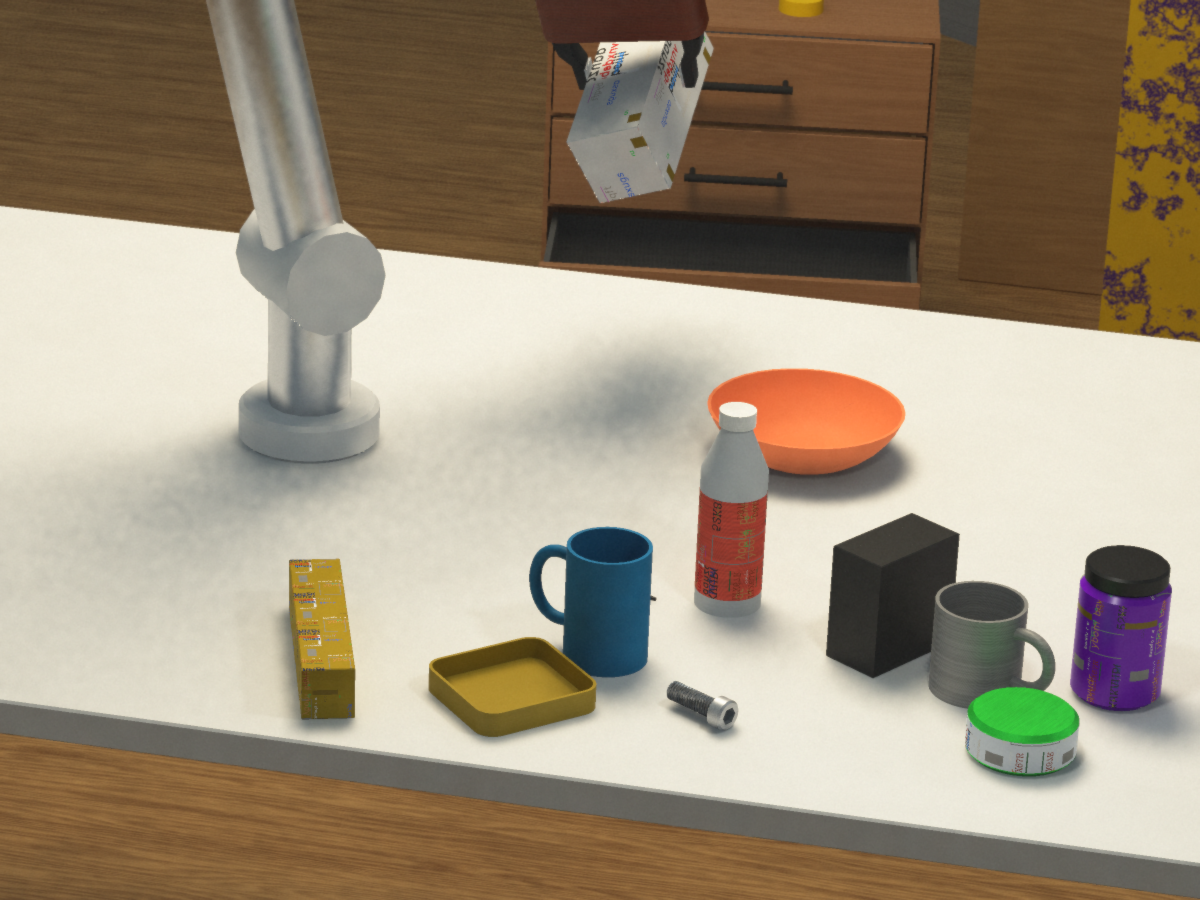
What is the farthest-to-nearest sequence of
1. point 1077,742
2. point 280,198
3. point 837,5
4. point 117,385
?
point 837,5 → point 117,385 → point 280,198 → point 1077,742

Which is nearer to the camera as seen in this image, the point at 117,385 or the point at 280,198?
the point at 280,198

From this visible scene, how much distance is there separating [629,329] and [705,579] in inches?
23.22

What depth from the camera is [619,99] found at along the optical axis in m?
3.420

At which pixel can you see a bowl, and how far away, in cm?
[813, 417], 349.0 cm

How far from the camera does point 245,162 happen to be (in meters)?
3.305

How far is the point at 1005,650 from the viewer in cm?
300.7

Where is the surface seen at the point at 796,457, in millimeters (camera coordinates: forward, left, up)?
(3356, -170, -6)

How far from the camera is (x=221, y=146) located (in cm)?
644.9

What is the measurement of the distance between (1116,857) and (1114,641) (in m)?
0.224

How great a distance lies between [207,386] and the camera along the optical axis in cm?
353.2

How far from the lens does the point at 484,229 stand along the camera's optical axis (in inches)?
242.17

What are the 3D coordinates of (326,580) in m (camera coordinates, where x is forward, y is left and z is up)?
(3.089, 0.217, -0.104)

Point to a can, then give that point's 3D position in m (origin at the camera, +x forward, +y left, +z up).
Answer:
(1022, 731), at (2.921, -0.318, -0.212)

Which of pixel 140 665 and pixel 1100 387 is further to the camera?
pixel 1100 387

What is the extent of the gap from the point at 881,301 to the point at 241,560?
1917 mm

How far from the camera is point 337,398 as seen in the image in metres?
3.400

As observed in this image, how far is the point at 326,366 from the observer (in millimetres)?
3380

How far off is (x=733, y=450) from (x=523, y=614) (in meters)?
0.218
